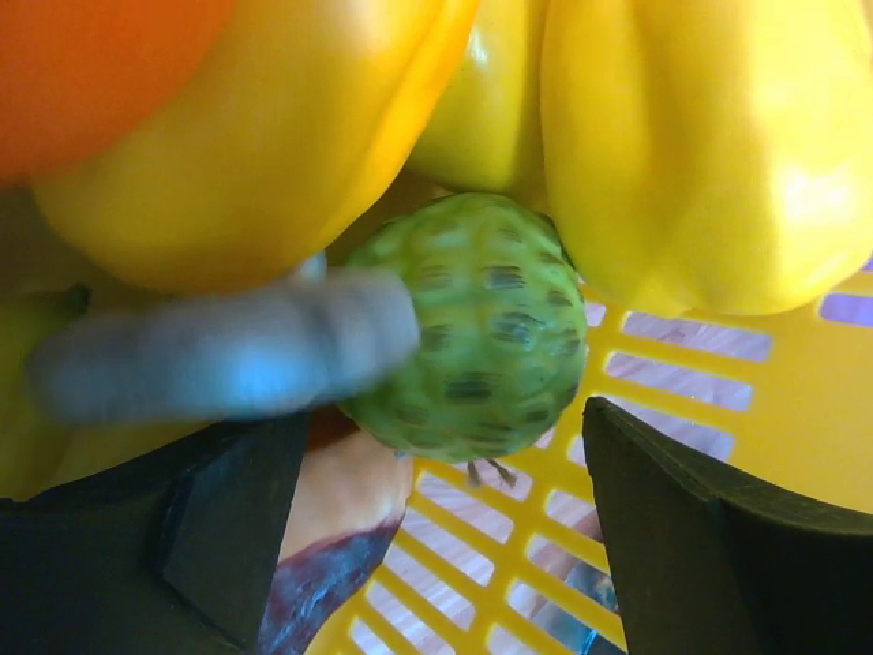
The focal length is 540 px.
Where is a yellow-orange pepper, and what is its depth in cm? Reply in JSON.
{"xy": [304, 109], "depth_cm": 7.5}
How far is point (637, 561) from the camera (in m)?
0.101
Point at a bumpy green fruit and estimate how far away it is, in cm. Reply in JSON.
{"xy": [493, 375], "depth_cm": 12.1}
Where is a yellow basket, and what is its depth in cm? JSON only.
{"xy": [461, 597], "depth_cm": 17.2}
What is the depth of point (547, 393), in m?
0.128
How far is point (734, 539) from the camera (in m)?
0.068
